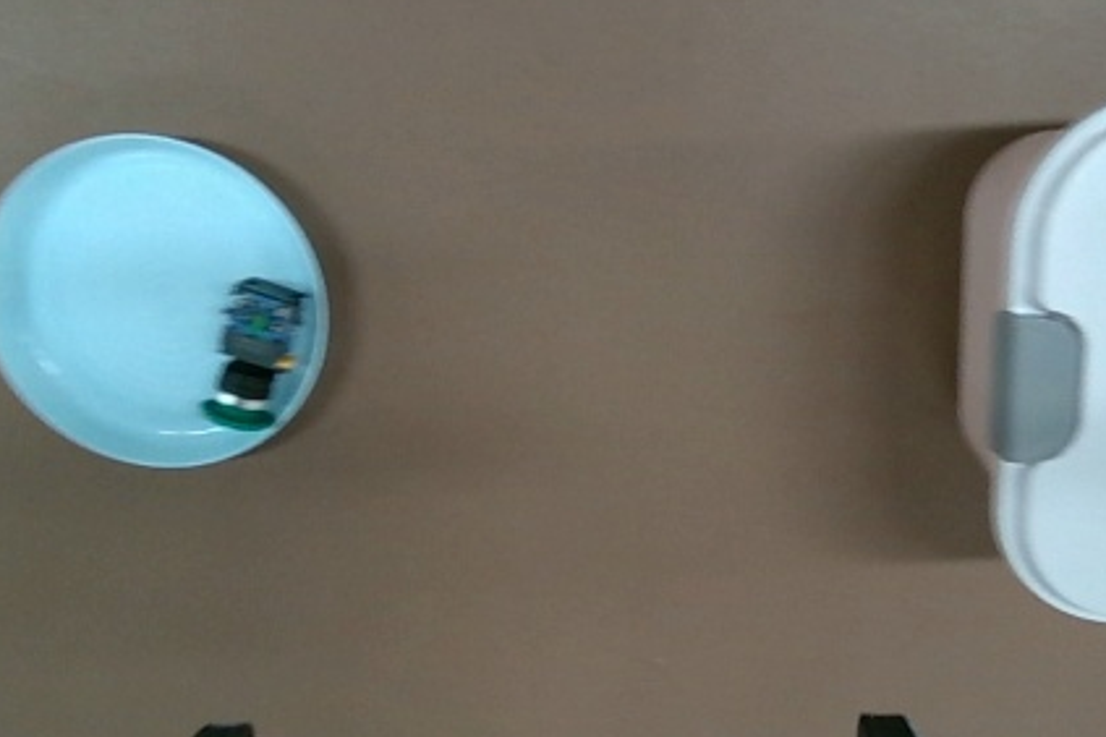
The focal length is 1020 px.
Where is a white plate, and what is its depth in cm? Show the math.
Location: (116, 244)
Opposite edges: (79, 444), (221, 158)
Size in pixels = sqrt((221 - 79)^2 + (444 - 158)^2) = 319 px
Physical size ≈ 18.5 cm
Distance = focal length * physical size / size in pixels = 1020 * 18.5 / 319 = 59.2 cm
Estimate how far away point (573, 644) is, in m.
0.626
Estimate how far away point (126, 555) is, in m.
0.606
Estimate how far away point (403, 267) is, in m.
0.563
